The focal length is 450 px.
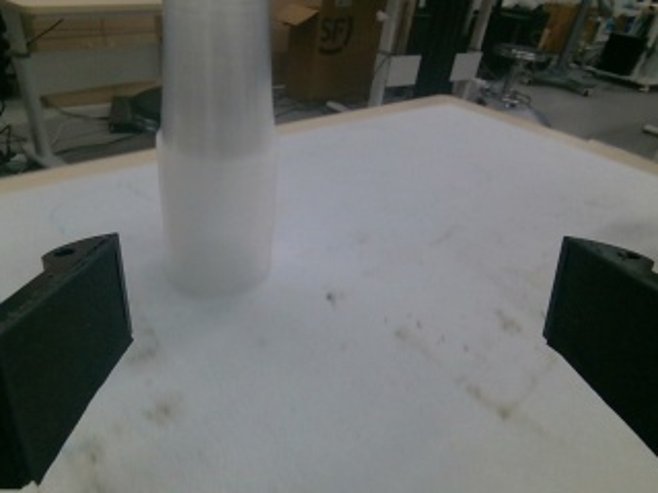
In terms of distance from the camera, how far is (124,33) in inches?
64.49

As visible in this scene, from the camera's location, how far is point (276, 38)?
2713 mm

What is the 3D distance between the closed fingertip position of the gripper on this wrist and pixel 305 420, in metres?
0.13

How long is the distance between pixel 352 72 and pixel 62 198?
2542 mm

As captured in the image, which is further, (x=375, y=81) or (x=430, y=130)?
(x=375, y=81)

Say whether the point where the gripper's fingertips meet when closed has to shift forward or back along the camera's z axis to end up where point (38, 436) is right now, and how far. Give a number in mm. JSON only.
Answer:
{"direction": "back", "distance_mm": 54}

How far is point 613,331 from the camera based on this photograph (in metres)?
0.08

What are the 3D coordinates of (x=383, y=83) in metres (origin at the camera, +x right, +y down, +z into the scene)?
(0.271, -0.828, 2.283)

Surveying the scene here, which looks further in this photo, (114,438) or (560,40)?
(560,40)

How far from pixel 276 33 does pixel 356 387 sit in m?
2.84

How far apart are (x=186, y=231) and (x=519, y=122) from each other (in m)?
0.60

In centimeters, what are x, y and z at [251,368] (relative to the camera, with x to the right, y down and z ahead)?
(-4.2, 6.6, 23.9)

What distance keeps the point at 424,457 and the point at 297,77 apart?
8.875 feet

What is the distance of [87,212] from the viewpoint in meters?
0.34

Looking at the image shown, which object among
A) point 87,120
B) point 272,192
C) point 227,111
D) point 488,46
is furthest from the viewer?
point 488,46

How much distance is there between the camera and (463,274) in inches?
13.38

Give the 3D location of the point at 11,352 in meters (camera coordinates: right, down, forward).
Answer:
(-0.042, 0.014, 0.055)

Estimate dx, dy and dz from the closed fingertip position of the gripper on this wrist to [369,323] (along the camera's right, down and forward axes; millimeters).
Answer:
(23, 41, 167)

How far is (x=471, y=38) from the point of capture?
2.72 metres

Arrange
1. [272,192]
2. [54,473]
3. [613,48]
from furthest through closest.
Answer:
[613,48] → [272,192] → [54,473]

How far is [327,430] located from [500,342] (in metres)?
0.13

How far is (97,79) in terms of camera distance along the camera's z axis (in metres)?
1.66

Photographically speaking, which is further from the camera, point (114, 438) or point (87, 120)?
point (87, 120)

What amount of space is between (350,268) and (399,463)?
0.484ft

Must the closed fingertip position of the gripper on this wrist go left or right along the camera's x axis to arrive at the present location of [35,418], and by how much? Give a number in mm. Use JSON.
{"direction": "left", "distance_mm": 42}

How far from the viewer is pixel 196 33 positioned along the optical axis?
0.663 feet

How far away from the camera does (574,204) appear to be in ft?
1.54
